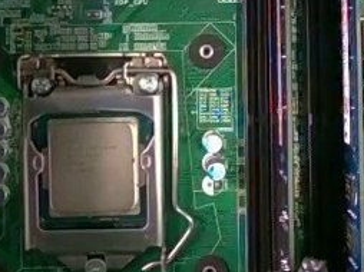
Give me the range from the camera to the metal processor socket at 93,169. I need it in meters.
Depth: 0.188 m.
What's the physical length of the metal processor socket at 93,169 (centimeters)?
Roughly 7.3 cm.
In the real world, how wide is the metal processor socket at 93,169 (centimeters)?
Just about 5.0 cm.
